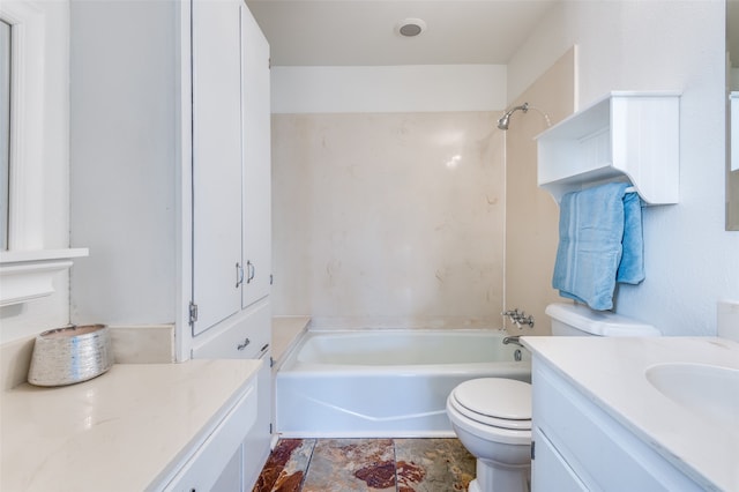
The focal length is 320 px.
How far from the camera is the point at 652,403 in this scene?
0.54m

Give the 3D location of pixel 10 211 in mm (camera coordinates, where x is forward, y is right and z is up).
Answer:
(743, -841, 80)

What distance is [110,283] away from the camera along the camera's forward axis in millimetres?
880

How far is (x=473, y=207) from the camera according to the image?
245 cm

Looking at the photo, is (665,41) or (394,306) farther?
(394,306)

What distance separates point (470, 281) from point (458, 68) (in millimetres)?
1628

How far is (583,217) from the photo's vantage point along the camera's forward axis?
1232mm

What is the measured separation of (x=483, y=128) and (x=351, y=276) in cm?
153

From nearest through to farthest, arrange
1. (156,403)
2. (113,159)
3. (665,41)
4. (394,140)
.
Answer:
(156,403) → (113,159) → (665,41) → (394,140)

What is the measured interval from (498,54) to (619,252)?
5.96ft

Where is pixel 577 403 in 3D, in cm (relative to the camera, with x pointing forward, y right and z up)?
(66, 43, -33)

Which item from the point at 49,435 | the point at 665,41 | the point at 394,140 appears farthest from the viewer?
the point at 394,140

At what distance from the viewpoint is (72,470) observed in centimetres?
46

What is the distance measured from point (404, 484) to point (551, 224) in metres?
1.55

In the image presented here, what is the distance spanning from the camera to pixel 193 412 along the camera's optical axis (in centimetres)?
63

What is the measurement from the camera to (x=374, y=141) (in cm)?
246

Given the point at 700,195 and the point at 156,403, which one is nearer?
the point at 156,403

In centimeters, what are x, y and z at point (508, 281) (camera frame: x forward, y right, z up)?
(240, 105, -27)

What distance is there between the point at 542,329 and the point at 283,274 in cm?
186

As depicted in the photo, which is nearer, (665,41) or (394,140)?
(665,41)

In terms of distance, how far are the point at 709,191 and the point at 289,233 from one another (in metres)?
2.27

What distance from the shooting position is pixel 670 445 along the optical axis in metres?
0.44

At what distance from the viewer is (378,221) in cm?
247
